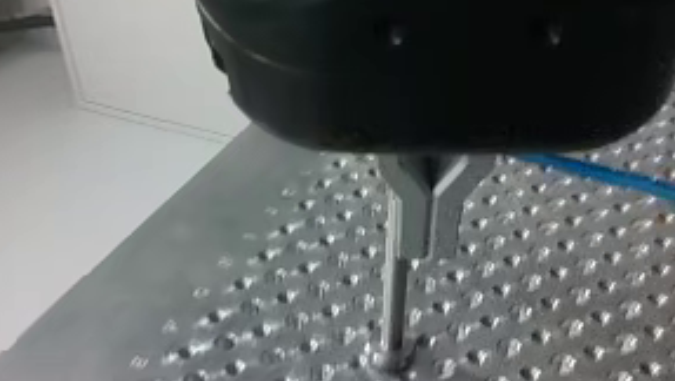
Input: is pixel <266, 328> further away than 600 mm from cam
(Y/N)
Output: N
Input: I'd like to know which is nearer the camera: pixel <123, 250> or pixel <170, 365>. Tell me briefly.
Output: Pixel <170, 365> is the nearer one.
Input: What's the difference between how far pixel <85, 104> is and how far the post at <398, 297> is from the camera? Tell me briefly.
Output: Around 1543 mm deeper.
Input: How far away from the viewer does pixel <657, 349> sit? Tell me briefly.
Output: 269 mm or so.
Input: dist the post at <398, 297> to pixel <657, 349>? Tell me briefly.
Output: My estimate is 106 mm.
